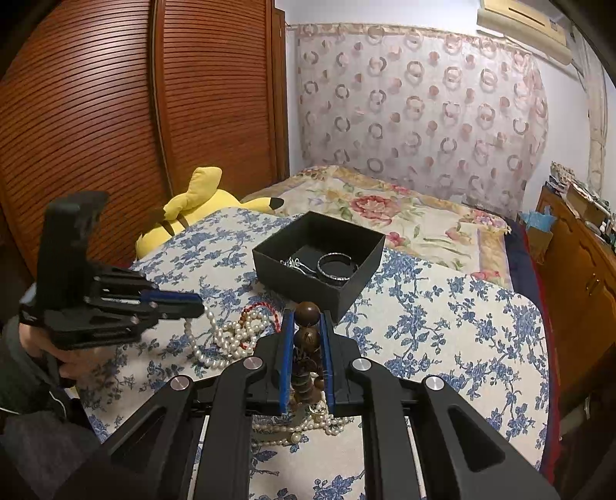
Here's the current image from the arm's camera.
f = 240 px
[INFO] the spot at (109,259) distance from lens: 0.689m
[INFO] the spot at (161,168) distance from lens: 0.795m
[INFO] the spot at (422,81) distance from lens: 1.343m
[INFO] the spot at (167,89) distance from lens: 0.618m
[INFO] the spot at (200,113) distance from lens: 0.811m
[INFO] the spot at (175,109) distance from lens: 0.697m
